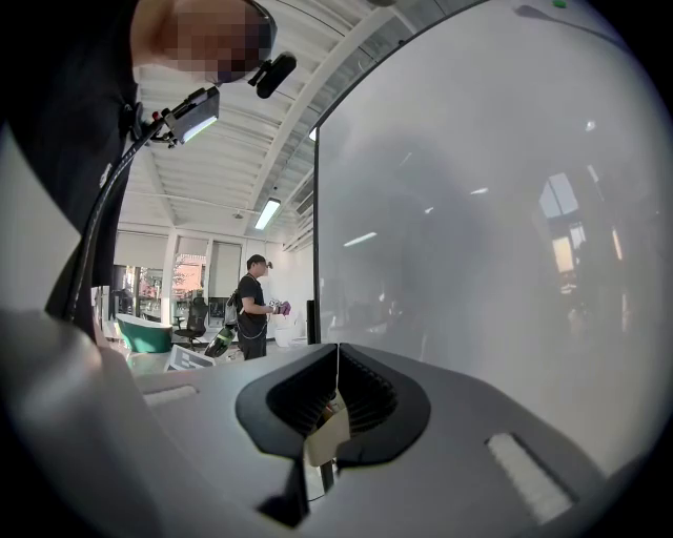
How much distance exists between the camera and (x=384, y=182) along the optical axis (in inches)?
8.94

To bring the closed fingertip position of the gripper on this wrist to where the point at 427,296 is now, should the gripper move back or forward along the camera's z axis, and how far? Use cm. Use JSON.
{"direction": "forward", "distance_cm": 6.2}

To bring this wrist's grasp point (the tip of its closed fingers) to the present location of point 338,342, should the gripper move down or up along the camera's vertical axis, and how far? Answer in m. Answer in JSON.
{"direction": "down", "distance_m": 0.090}

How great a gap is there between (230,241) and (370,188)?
4.403 meters

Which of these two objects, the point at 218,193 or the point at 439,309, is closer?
the point at 439,309

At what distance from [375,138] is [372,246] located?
0.208m

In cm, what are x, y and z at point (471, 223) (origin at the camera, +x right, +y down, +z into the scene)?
(13.8, -4.5, 13.3)

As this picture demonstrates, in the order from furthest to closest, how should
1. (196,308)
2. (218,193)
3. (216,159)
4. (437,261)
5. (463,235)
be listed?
(196,308) → (218,193) → (216,159) → (437,261) → (463,235)

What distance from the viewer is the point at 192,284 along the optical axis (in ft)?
10.012

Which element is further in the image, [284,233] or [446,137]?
[284,233]

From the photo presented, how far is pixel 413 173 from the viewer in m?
0.188

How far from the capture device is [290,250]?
4.076 m

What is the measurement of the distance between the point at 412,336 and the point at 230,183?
3.004 metres

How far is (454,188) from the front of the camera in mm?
146

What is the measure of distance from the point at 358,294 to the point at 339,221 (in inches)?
5.95

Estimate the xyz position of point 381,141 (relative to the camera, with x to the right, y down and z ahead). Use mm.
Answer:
(75, -223, 233)

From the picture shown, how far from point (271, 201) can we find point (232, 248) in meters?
2.272

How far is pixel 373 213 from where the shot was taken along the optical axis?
0.242 m

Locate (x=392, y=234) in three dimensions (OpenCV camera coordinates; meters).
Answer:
(0.076, -0.045, 0.213)

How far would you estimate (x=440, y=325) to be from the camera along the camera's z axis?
153 millimetres

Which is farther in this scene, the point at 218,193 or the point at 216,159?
the point at 218,193

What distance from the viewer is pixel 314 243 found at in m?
0.373

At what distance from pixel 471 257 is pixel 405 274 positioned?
0.080 meters

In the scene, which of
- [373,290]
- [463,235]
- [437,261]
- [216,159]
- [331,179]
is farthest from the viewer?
[216,159]

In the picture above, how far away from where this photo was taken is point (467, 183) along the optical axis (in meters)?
0.134

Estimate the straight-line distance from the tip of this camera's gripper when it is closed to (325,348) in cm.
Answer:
1.0

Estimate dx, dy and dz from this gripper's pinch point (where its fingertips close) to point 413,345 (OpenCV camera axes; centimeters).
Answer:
(10.0, 4.4, 6.8)
